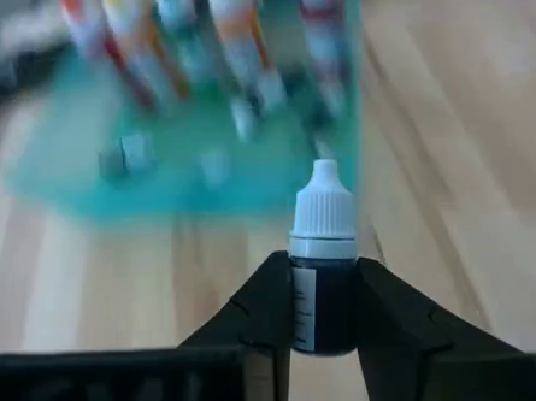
The translucent teal plastic tray at pixel (x=89, y=115), left of the hand or right of it?

left

how much do we shift the wrist sideways to center the fingers on the white cap at pixel (x=323, y=236)

left by 0.2cm

I'm the arm. In my wrist camera, how far is the white cap at pixel (x=323, y=236) above or below where I'm pointing?

up by 1.6cm

